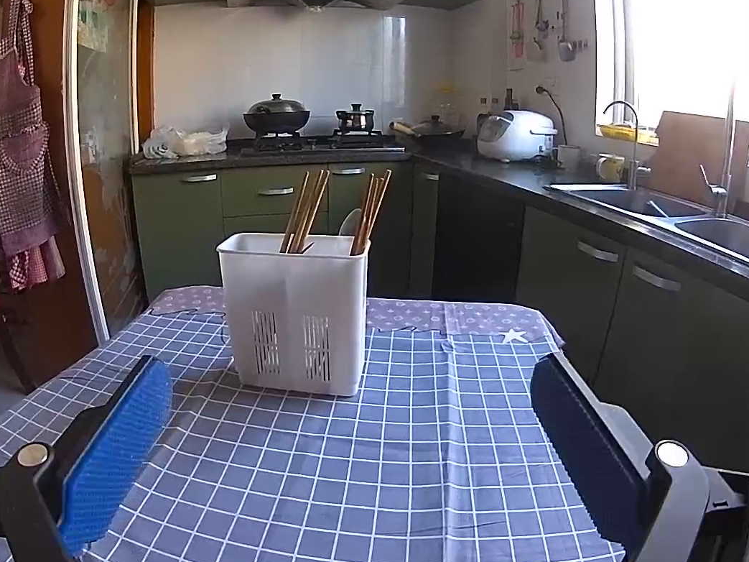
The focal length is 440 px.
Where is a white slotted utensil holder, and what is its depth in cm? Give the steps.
Pixel: (296, 313)
Opposite edges: (225, 312), (364, 317)
Size in pixels = sqrt((364 - 225)^2 + (317 - 312)^2) = 139 px
Actual size ≈ 14.0 cm
Distance from the camera = focal length * actual size / size in pixels = 440 * 14.0 / 139 = 44.3 cm
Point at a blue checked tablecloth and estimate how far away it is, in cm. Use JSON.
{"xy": [364, 512], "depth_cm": 29.5}
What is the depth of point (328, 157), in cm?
192.6
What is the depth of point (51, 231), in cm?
121.7
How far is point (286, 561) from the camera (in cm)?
24.9
